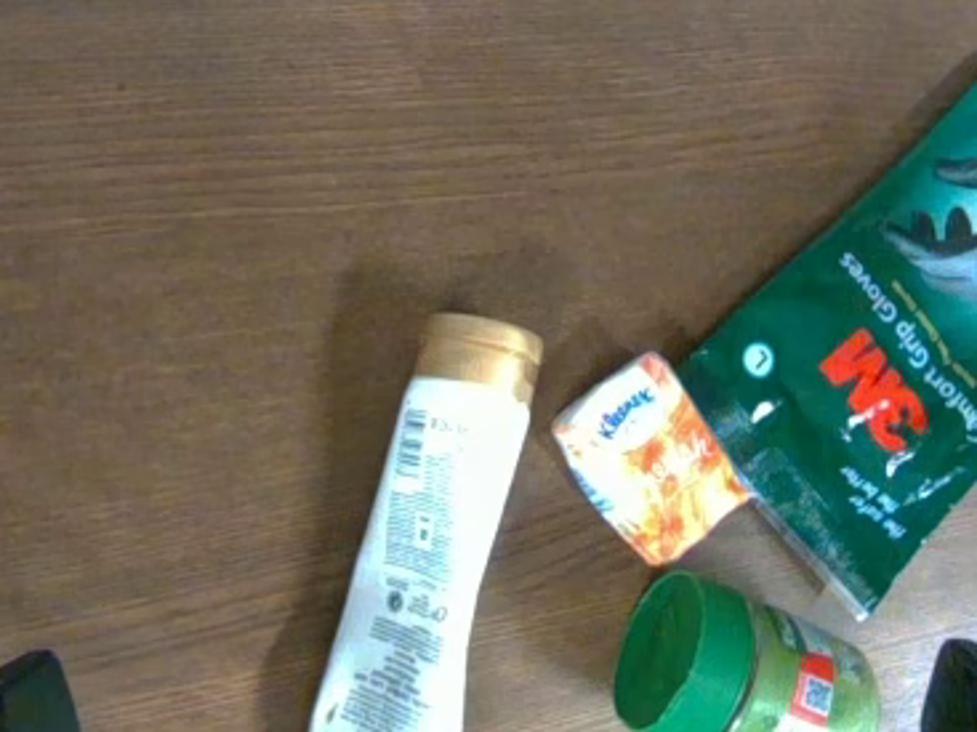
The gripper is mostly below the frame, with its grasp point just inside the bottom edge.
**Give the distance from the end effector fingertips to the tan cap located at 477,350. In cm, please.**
approx. 23.3 centimetres

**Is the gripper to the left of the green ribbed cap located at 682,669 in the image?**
yes

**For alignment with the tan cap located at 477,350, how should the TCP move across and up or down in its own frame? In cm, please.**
left by 1.0 centimetres and down by 5.5 centimetres

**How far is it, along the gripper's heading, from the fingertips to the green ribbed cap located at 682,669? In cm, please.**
approx. 16.9 centimetres

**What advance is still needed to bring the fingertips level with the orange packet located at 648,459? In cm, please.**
approx. 23.4 centimetres

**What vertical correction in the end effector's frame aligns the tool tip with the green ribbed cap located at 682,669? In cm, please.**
down by 15.8 centimetres

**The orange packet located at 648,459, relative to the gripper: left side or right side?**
right

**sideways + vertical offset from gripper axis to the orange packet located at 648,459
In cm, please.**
right by 5.9 centimetres and down by 10.7 centimetres

